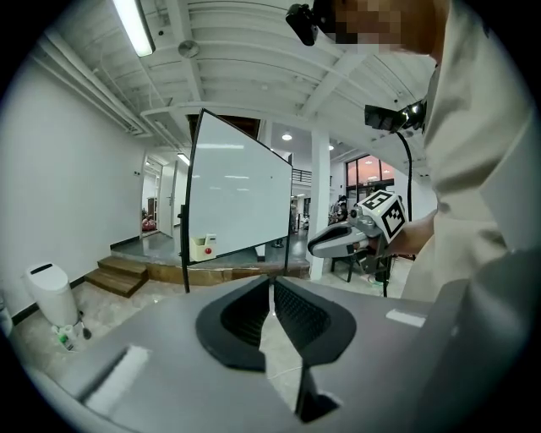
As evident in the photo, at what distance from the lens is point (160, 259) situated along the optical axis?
1546 millimetres

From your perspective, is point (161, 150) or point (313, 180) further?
point (161, 150)

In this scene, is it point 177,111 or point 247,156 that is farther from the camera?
point 177,111

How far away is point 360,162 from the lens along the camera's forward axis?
6124 millimetres

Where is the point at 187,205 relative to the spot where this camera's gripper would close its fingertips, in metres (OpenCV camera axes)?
(-0.431, -0.103, 0.482)

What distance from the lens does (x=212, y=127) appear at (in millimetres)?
648

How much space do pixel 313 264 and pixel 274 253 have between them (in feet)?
2.521

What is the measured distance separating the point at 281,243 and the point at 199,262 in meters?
2.579

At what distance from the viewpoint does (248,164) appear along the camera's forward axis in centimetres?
92.9

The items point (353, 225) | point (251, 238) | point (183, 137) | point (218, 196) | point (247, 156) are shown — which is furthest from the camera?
point (183, 137)

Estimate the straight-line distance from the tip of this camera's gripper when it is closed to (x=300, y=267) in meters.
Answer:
2.027

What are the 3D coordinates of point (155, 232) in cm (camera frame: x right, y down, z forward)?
(-320.4, 52.0, 289.2)

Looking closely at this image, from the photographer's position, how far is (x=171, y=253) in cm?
185.0

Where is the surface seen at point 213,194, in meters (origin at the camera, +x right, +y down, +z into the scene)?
(-0.330, -0.117, 0.715)

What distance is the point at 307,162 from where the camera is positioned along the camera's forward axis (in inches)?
275.55

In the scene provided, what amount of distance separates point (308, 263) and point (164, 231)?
3.727m

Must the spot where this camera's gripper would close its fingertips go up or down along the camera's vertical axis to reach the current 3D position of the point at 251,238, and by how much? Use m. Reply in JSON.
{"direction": "down", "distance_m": 0.136}

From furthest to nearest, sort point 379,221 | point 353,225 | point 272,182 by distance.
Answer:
1. point 272,182
2. point 353,225
3. point 379,221

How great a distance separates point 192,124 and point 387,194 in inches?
113.65

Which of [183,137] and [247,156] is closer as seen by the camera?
[247,156]

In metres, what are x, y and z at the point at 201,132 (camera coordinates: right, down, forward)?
(-0.382, -0.467, 0.599)

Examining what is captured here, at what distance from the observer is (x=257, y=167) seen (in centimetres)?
101.7

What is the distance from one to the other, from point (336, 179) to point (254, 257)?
695.5 cm

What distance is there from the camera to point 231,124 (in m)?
0.752

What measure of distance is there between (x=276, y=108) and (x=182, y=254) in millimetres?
2279

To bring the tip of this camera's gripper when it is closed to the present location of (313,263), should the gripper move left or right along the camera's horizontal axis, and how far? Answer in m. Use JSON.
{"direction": "right", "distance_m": 0.706}

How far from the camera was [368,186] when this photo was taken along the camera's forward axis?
559.4 centimetres
